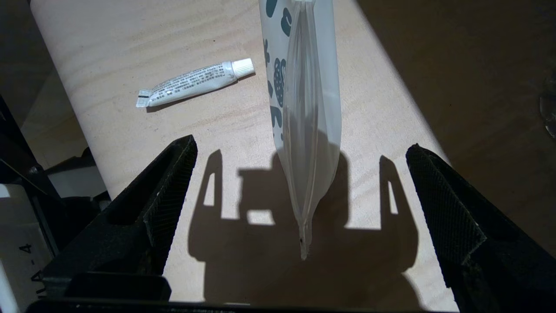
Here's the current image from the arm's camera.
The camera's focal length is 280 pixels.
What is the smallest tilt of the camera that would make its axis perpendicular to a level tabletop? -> 7°
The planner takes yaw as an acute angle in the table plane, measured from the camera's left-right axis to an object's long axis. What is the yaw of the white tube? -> 15°
